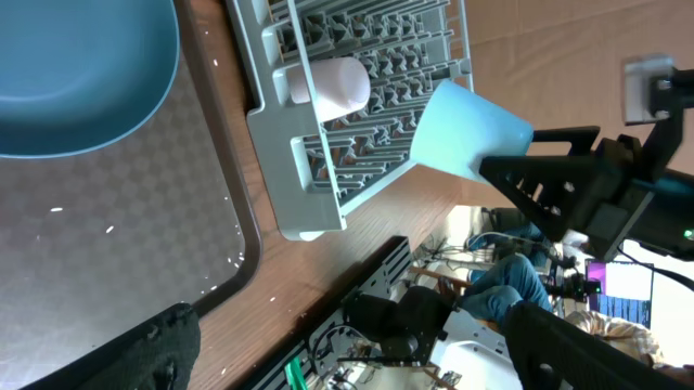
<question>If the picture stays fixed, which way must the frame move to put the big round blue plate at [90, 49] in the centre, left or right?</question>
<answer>left</answer>
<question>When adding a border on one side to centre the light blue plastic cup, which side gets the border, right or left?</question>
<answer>right</answer>
